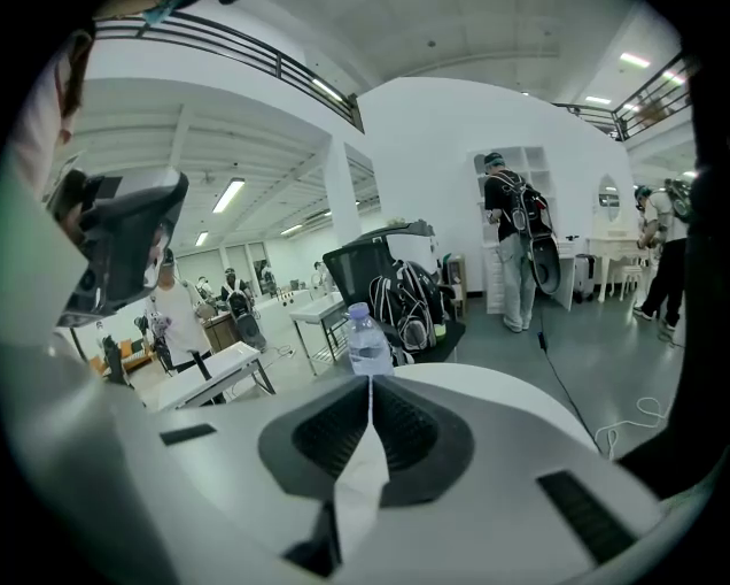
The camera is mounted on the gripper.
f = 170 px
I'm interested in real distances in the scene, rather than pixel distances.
the spot at pixel x=472, y=272–the spot at pixel x=428, y=170 distance ... 4.9ft
the spot at pixel x=510, y=258 / the spot at pixel x=334, y=344 distance ... 6.0ft
the spot at pixel x=332, y=310 depth from viewpoint ... 5.2ft
which farther the spot at pixel x=448, y=213 vs the spot at pixel x=510, y=258 ... The spot at pixel x=448, y=213
